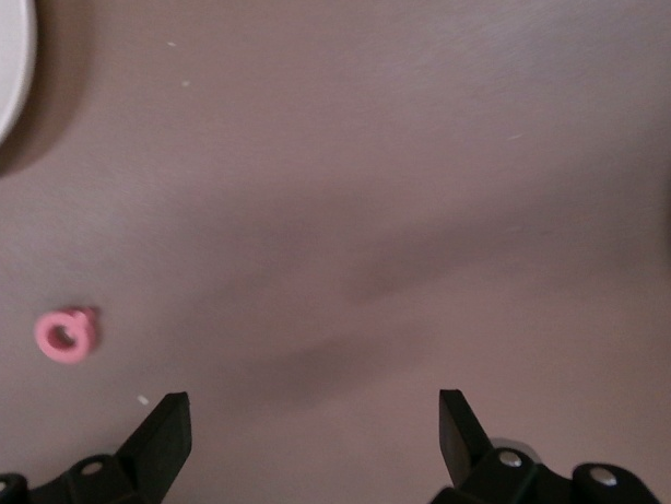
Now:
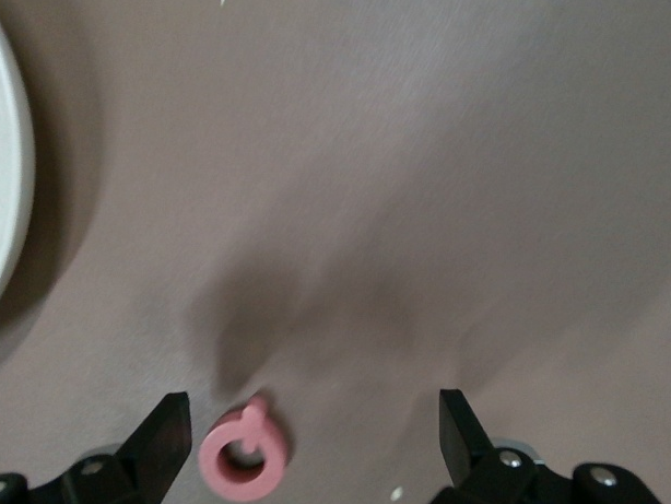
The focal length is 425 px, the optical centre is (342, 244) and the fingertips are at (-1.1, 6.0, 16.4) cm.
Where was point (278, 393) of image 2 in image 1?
[104, 313]
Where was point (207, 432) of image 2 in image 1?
[49, 310]
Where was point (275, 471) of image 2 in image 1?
[80, 353]
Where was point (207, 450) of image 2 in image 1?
[43, 323]
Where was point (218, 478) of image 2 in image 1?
[45, 342]
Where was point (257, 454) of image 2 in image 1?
[73, 338]
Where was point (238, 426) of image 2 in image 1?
[70, 319]
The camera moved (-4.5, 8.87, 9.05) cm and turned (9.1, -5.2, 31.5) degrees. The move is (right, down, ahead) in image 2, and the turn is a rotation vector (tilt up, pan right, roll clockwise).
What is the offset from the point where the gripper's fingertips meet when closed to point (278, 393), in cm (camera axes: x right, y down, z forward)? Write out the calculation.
Same point in image 1: (104, 313)
Lens distortion: small
Without the rotation = (104, 313) rotated by (-9.1, 5.2, -31.5) degrees = (227, 486)
Shift in y = 486 − 393 = 93 px
Pixels from centre = 486 − 244 = 242 px
Depth = (focal length × move down − pixels from centre × move ahead) / shift = (425 × 8.87 − 242 × 9.05) / 93 = (3769.75 − 2190.1) / 93 = 1579.65 / 93 = 17.0 cm
Right of the camera = (x − centre x) × depth / focal length = (278 − 342) × 17.0 / 425 = -2.6 cm
Down from the camera = (y − centre y) × depth / focal length = (393 − 244) × 17.0 / 425 = 6.0 cm
From the fingertips = (right, down, depth) − fingertips = (-2.6, 6.0, 17.0) − (-1.1, 6.0, 16.4) = (-1.5, 0.0, 0.6) cm
Would the fingertips close on that exact spot? maybe
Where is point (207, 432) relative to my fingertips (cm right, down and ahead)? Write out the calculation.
Same point in image 1: (49, 310)
Lens distortion: small
Without the rotation = (49, 310) rotated by (-9.1, 5.2, -31.5) degrees = (179, 511)
Shift in y = 511 − 432 = 79 px
Pixels from centre = 511 − 244 = 267 px
Depth = (focal length × move down − pixels from centre × move ahead) / shift = (425 × 8.87 − 267 × 9.05) / 79 = (3769.75 − 2416.35) / 79 = 1353.4 / 79 = 17.1 cm
Right of the camera = (x − centre x) × depth / focal length = (207 − 342) × 17.1 / 425 = -5.4 cm
Down from the camera = (y − centre y) × depth / focal length = (432 − 244) × 17.1 / 425 = 7.6 cm
From the fingertips = (right, down, depth) − fingertips = (-5.4, 7.6, 17.1) − (-1.1, 6.0, 16.4) = (-4.3, 1.6, 0.7) cm
Would the fingertips close on that exact spot? maybe
